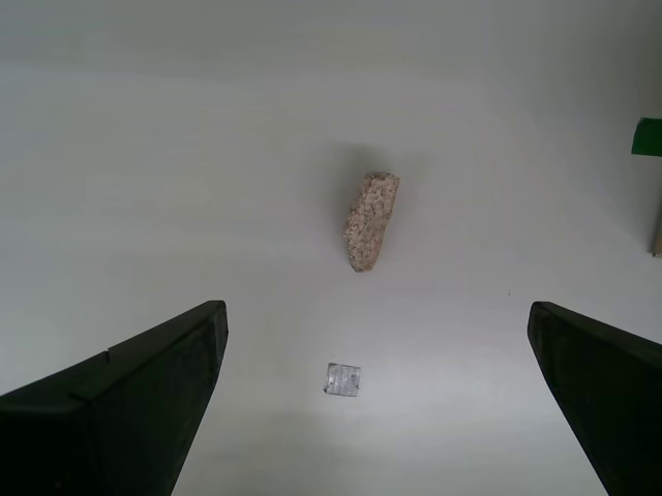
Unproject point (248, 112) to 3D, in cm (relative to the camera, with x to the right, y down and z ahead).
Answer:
(-6.2, -9.5, 27.2)

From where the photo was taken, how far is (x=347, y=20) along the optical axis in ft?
0.869

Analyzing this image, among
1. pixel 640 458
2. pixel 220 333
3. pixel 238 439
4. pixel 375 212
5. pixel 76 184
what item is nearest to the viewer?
pixel 640 458

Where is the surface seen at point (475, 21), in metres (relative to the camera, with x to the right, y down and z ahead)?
(0.090, -0.155, 0.268)

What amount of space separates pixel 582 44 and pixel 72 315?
15.92 inches

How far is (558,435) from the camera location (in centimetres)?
31.5

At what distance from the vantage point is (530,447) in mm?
316

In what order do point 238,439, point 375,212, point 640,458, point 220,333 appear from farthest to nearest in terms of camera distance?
1. point 238,439
2. point 375,212
3. point 220,333
4. point 640,458

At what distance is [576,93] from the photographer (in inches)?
10.91

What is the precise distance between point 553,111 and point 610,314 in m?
0.156

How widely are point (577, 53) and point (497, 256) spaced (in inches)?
5.85

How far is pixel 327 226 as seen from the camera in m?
0.286

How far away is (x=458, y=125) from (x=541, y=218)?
90 millimetres

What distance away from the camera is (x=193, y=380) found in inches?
3.40

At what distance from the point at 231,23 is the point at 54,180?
0.161 metres

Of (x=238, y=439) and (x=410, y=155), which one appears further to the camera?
(x=238, y=439)

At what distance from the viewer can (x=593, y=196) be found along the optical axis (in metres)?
0.288

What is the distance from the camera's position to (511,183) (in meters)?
0.285

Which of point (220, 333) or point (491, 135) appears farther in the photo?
point (491, 135)

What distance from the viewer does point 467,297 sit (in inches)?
11.68

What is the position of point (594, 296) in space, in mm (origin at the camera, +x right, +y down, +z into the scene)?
(188, 31, 299)

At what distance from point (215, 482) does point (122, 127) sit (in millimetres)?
272

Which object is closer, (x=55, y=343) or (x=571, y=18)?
(x=571, y=18)
